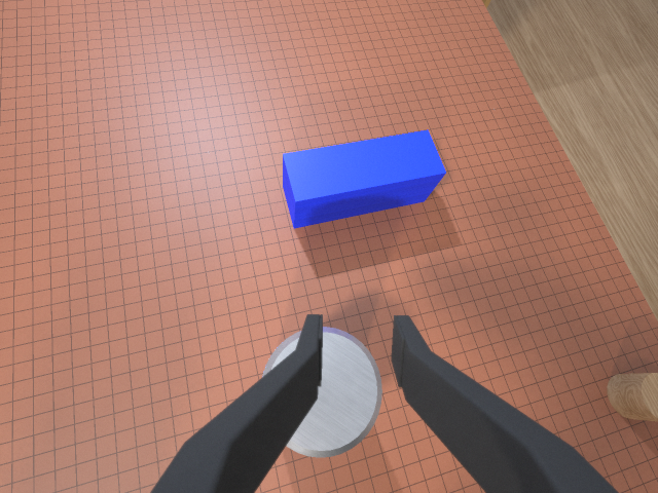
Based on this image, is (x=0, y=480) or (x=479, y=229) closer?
(x=0, y=480)

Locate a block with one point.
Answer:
[360,177]

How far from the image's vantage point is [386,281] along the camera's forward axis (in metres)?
0.364

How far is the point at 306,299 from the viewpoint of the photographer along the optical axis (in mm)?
349

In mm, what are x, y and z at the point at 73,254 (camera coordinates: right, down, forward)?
(-235, 7, 339)

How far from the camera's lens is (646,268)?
1472mm

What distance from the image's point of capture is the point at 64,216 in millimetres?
351

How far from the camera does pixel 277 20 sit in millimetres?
472

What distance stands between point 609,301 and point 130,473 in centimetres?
47.1

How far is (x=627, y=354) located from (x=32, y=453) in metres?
0.532

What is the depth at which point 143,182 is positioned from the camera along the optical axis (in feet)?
1.221

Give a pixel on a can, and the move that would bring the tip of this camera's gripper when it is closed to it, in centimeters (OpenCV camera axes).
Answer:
(337,395), offset (-0.5, 5.6, 8.6)

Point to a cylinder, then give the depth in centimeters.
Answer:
(634, 395), 32.2 centimeters

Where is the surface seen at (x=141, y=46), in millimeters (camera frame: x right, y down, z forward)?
(-219, -234, 432)

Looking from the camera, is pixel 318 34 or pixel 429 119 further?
pixel 318 34

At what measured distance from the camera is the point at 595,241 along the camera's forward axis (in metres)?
0.409

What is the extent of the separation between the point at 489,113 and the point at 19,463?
22.54 inches

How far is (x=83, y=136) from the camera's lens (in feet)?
1.256

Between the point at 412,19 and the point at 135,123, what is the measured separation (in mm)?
381

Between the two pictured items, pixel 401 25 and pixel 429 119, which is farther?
pixel 401 25
